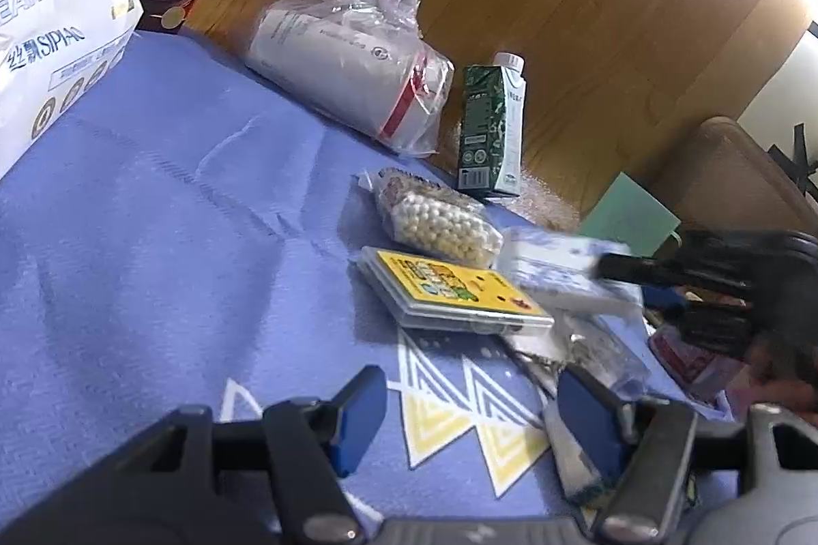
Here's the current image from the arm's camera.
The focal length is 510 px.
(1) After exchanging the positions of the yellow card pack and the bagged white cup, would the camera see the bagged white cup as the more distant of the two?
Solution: No
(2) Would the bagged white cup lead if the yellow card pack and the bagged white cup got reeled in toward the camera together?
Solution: No
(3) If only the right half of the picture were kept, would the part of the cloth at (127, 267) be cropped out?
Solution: Yes
